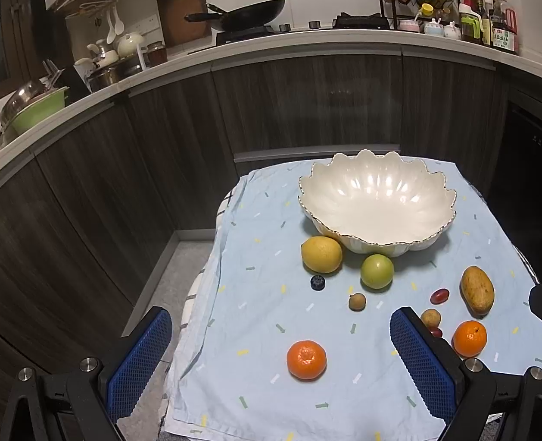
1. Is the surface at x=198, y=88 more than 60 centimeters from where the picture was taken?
yes
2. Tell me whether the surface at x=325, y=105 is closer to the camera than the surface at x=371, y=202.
no
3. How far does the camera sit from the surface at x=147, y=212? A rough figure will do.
100 centimeters
